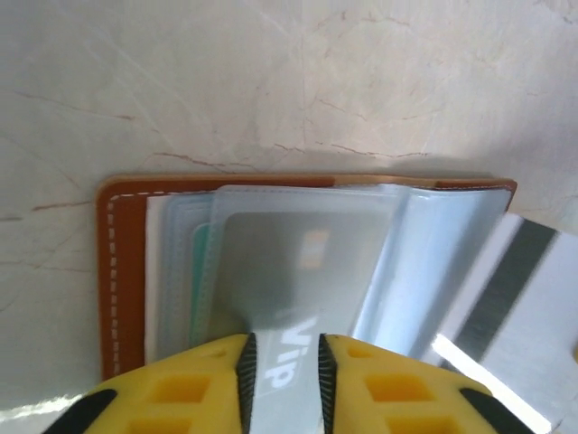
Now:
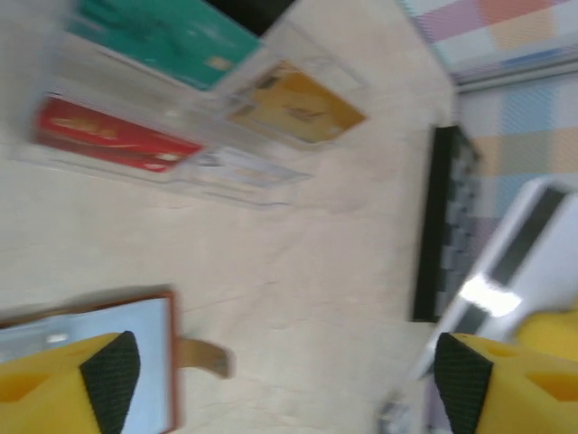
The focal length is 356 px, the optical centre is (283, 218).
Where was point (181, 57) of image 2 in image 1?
out of view
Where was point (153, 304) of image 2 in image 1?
[495, 195]
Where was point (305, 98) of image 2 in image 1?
out of view
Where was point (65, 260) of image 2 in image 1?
[420, 74]
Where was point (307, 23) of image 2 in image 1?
out of view
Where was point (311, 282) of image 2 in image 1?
out of view
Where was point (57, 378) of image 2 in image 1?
on the gripper
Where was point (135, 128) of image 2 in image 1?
out of view
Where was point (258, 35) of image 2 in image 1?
out of view
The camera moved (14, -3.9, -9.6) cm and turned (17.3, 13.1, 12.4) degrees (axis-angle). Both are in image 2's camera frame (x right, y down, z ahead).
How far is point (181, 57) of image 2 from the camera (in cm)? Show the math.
Same point in image 1: out of view, so can't triangulate
Depth by eye ≈ 19.5 cm
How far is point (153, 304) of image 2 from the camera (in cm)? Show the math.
Same point in image 1: (495, 195)
Lens distortion: small
With the camera's turn undone = (495, 195) rotated by (-17.3, -13.1, -12.4) degrees = (400, 267)
Disparity in x = 400 − 153 = 247 px
Pixels from centre = 400 − 283 = 117 px
Depth = (focal length × move right − pixels from centre × move ahead) / disparity = (356 × 14 − 117 × (-9.6)) / 247 = (4984 − (-1123.2)) / 247 = 6107.2 / 247 = 24.7 cm
